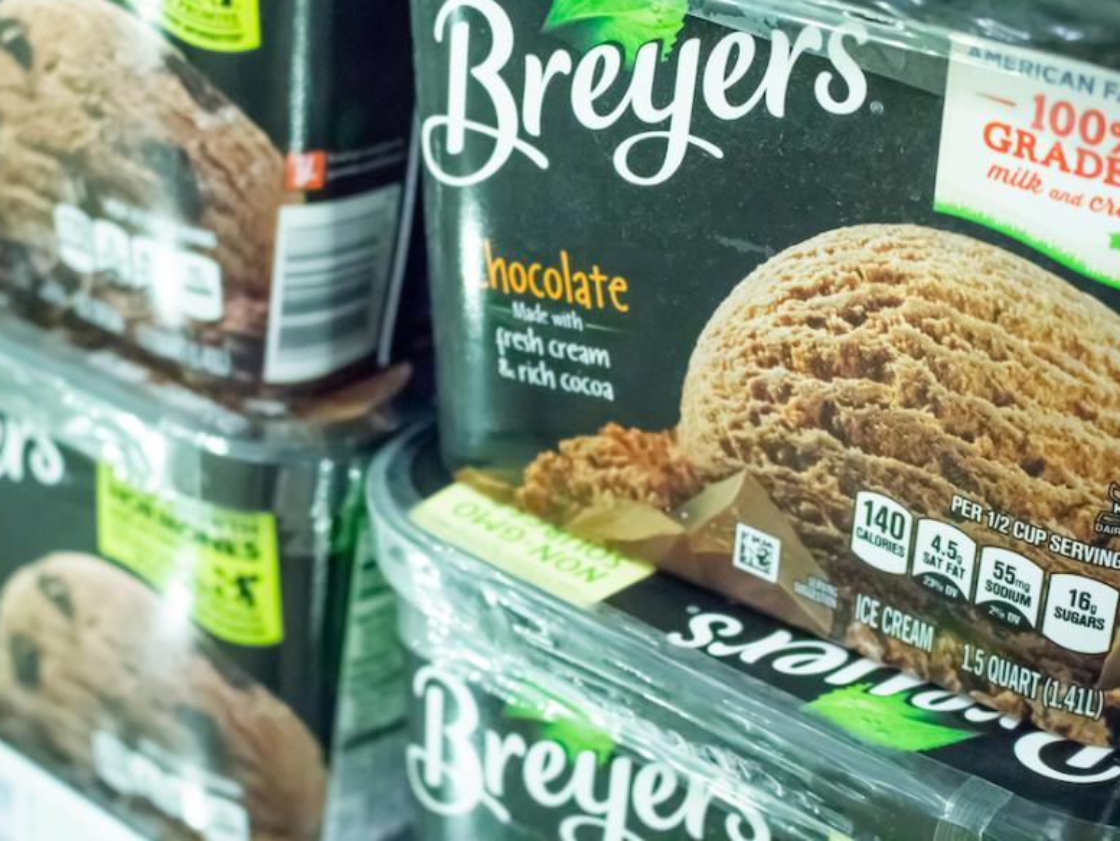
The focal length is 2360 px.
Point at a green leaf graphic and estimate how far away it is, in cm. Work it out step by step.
Pixel: (887, 720)
Endpoints: (812, 701), (976, 734)
Apparent size = √((976 − 812)² + (734 − 701)²) = 167 px
Physical size ≈ 3.3 cm
Depth = focal length × physical size ÷ apparent size = 2360 × 3.3 ÷ 167 = 46.6 cm
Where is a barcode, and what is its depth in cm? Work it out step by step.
Pixel: (330, 283)
Endpoints: (294, 381), (362, 194)
Apparent size = √((362 − 294)² + (381 − 194)²) = 199 px
Physical size ≈ 4.7 cm
Depth = focal length × physical size ÷ apparent size = 2360 × 4.7 ÷ 199 = 55.7 cm
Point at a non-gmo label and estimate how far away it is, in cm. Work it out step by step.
Pixel: (528, 547)
Endpoints: (421, 504), (632, 584)
Apparent size = √((632 − 421)² + (584 − 504)²) = 226 px
Physical size ≈ 5.0 cm
Depth = focal length × physical size ÷ apparent size = 2360 × 5.0 ÷ 226 = 52.2 cm
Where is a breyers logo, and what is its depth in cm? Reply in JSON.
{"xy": [887, 688], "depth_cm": 47.7}
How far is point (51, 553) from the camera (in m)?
0.614
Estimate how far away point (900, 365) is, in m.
0.456
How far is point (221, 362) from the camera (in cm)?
56.3
